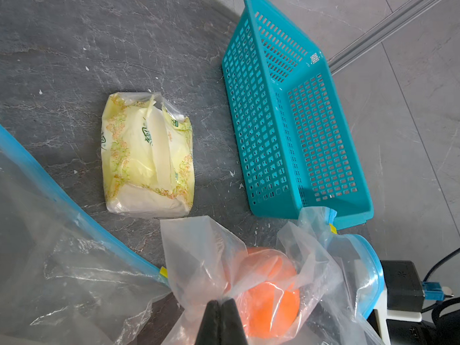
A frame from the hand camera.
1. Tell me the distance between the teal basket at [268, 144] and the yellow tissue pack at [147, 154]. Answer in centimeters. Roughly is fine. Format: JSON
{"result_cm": 17}
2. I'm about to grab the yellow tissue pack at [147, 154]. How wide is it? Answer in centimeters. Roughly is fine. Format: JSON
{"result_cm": 9}
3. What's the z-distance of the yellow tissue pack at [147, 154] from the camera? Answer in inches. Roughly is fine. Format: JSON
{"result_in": 8}
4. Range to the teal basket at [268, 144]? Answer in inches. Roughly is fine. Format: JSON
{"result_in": 12}
